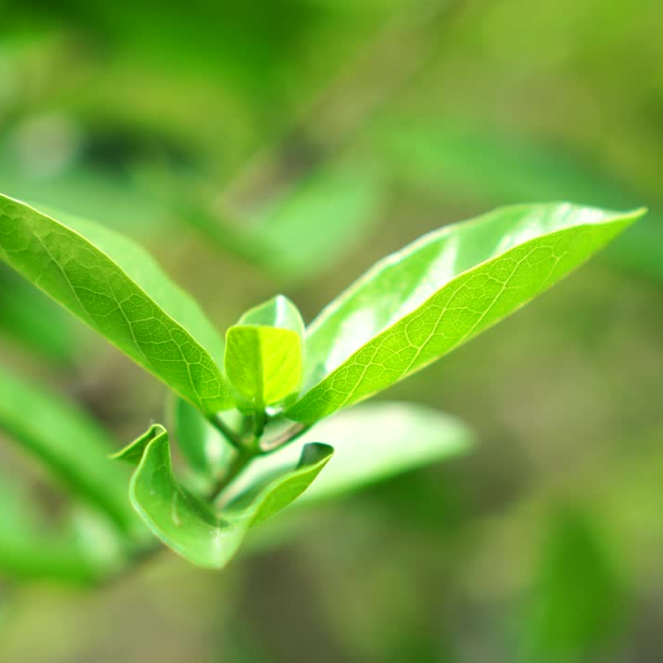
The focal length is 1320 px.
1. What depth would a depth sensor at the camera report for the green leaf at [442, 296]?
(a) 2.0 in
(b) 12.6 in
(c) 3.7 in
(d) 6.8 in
d
